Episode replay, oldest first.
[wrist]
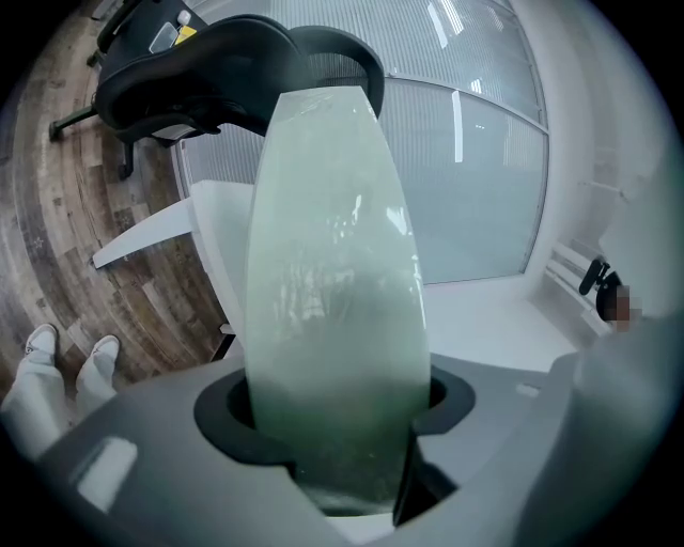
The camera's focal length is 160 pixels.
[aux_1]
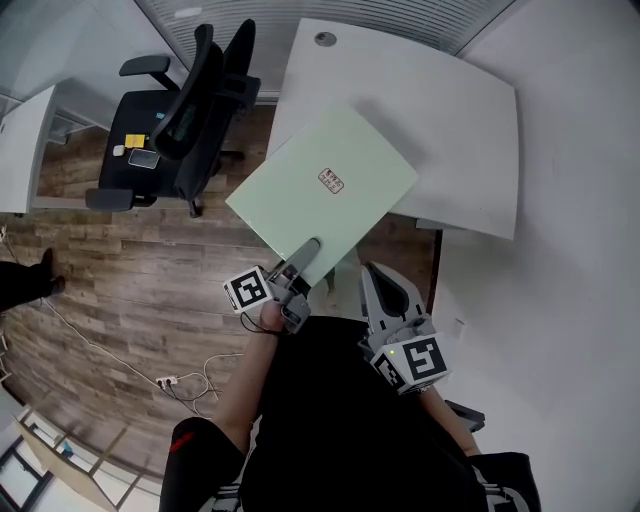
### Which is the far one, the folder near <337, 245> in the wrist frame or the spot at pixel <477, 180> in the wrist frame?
The spot at pixel <477, 180> in the wrist frame is deeper.

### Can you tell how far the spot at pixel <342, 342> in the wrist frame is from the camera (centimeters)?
Close to 6cm.

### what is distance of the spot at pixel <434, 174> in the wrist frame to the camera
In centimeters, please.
That's 63cm.

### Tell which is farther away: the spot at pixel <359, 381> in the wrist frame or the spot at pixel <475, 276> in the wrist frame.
The spot at pixel <475, 276> in the wrist frame, it's more distant.

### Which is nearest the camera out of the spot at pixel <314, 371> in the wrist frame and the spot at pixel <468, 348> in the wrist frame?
The spot at pixel <314, 371> in the wrist frame is in front.

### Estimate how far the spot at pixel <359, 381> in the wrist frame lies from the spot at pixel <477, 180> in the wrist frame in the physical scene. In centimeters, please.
It's about 102cm.

